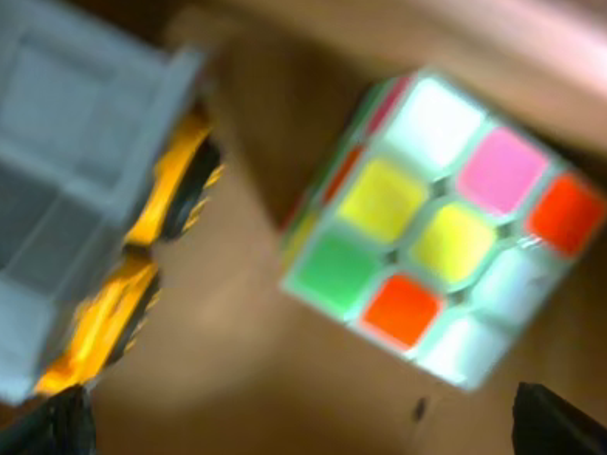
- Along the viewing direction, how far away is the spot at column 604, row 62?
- 70 mm or so.
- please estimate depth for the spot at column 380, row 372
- The depth is 184 mm.
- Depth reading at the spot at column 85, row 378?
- 133 mm from the camera.
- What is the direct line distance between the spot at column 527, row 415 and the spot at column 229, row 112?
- Around 120 mm, point to point.
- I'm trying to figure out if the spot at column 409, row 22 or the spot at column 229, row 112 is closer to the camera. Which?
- It's the spot at column 409, row 22.
